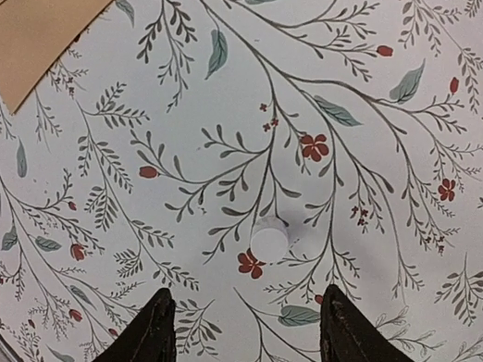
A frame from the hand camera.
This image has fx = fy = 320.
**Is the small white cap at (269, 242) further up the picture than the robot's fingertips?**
yes

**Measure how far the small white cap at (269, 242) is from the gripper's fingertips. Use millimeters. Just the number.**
61

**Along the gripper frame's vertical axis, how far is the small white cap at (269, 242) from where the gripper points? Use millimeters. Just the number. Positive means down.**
24

